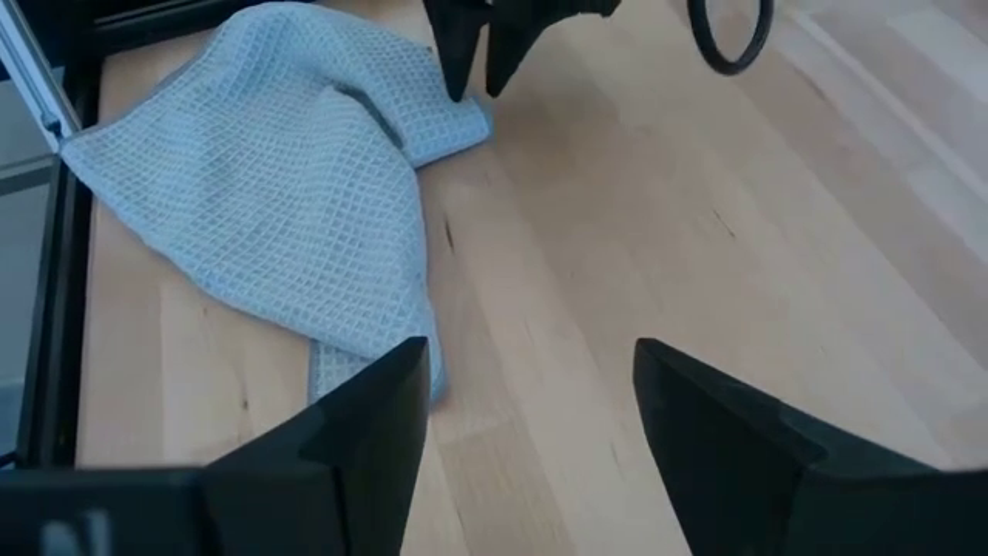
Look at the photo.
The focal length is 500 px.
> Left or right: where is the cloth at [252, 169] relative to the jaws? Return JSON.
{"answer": "left"}
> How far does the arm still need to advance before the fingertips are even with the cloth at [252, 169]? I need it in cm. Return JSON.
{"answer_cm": 25.9}
